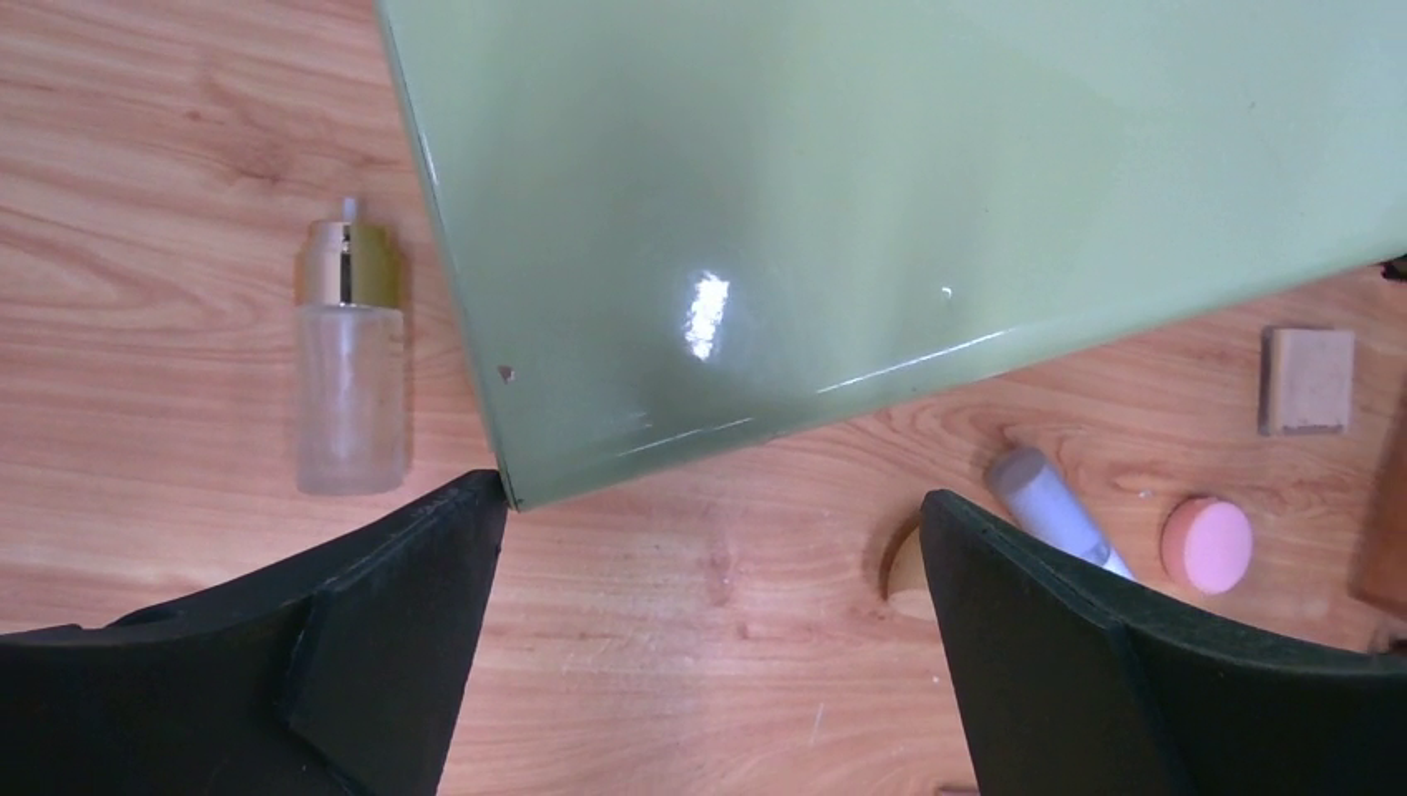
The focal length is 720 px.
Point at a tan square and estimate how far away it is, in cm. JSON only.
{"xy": [1308, 380], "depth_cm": 44.1}
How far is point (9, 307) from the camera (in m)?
0.25
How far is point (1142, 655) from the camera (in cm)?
7.2
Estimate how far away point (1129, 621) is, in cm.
7.8
